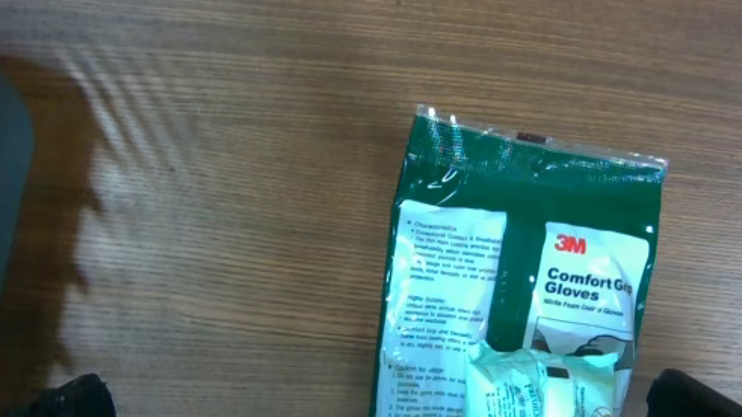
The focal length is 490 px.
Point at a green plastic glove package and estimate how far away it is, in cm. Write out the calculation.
Position in the image: (528, 210)
Opposite edges: (383, 299), (634, 349)
Apparent size = √((634 − 383)² + (349 − 299)²) = 256 px
Actual size ≈ 12.7 cm
Depth = focal length × actual size / apparent size = 490 × 12.7 / 256 = 24.3 cm
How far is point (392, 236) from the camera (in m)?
0.23
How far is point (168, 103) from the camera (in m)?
0.24
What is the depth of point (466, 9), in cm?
25.7
